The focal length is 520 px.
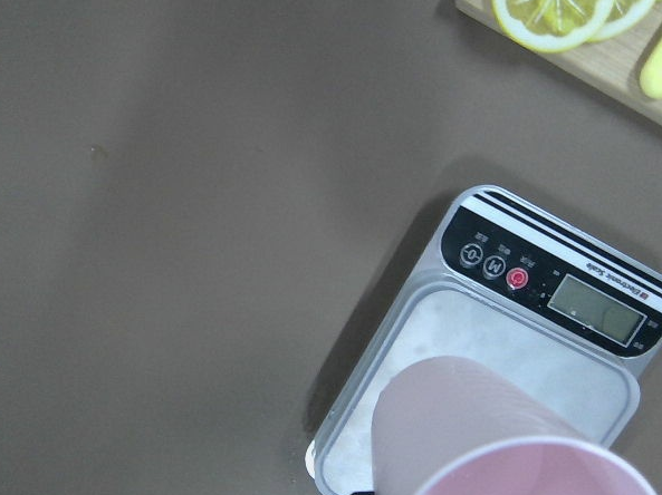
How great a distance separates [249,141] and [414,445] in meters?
0.194

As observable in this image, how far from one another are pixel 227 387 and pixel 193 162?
5.49 inches

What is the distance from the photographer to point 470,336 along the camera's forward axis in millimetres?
273

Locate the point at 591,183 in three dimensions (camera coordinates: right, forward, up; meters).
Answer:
(0.148, 0.292, 0.037)

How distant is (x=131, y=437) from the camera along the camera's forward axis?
33.5 centimetres

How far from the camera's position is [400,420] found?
0.176 metres

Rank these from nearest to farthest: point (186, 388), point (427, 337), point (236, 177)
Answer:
point (427, 337) → point (236, 177) → point (186, 388)

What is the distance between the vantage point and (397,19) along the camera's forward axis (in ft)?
0.901

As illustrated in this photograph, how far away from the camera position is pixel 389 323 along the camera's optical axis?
0.924ft

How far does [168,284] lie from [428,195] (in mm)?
162

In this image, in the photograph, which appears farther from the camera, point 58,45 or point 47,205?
point 47,205

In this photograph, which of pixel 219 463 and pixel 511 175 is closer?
pixel 511 175

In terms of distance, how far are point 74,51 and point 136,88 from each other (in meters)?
0.038

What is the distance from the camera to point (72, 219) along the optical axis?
0.994 feet

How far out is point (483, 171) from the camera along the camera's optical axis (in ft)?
0.955

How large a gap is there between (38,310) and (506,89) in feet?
0.987

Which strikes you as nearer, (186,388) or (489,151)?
(489,151)

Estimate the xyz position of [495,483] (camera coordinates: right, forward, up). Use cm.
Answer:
(6.0, 18.8, -8.6)

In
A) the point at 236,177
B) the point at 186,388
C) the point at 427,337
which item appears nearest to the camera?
the point at 427,337

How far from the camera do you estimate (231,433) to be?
333 millimetres

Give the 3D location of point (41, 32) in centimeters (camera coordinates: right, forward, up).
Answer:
(-15.5, 28.0, 11.5)

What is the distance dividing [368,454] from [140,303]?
160mm

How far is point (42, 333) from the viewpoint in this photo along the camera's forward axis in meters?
0.320
